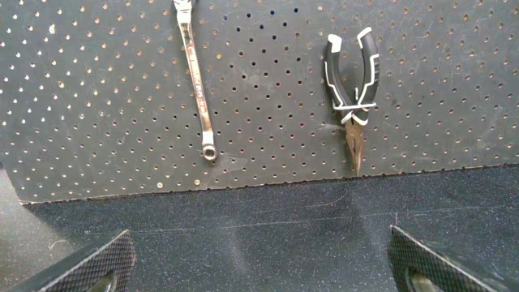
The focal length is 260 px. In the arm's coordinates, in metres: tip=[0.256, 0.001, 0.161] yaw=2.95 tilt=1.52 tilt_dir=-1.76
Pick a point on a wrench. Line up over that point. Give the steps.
Wrench: at (195, 73)
Going straight down, the gripper lands: below the picture
Error right in the picture ≈ -0.078 m
Error up in the picture ≈ 0.225 m
Picture right, in the arm's axes = (cos(yaw), sin(yaw)) = (cos(2.95), sin(2.95)) = (-0.982, 0.190)
Picture up, in the arm's axes = (-sin(yaw), cos(yaw)) = (-0.190, -0.982)
Move = error right × picture right + error up × picture up = -0.078 × (-0.982, 0.190) + 0.225 × (-0.190, -0.982) = (0.034, -0.236) m
Target = tip + move = (0.256, 0.001) + (0.034, -0.236) = (0.290, -0.235) m
Length of the move = √(0.034² + (-0.236)²) = 0.238 m
Already lined up (within 0.02 m)? 0.238 ≥ 0.02, so no
